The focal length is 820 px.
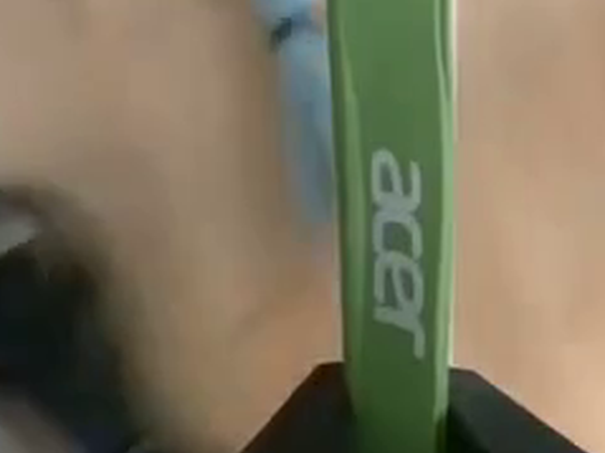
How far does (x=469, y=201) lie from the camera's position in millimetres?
220

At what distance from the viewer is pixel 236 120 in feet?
0.677

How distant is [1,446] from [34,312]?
32 mm

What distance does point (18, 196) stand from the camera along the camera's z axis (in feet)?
0.627

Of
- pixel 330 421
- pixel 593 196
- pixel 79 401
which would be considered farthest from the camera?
pixel 593 196

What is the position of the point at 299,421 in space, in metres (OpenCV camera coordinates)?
(0.000, 0.021, 0.086)

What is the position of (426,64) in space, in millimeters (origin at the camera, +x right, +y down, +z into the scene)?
(13, -17, 87)

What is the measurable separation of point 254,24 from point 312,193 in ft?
0.149

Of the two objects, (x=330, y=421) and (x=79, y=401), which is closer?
(x=330, y=421)

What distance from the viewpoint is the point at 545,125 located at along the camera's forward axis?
22.9cm

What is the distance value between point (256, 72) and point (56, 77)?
0.048m

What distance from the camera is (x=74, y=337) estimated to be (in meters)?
0.185

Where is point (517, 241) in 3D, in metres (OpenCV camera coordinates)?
(0.059, 0.004, 0.222)

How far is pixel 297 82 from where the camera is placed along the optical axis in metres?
0.202

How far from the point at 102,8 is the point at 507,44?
0.354 ft

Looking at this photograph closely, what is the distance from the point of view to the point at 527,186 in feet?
0.738

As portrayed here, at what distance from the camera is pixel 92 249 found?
19.3 cm

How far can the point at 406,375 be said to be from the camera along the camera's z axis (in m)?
0.085

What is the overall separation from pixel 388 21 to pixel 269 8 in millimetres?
121

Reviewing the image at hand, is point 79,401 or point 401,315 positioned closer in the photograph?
point 401,315

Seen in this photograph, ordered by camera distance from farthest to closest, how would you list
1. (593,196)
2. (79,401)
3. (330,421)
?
(593,196) → (79,401) → (330,421)
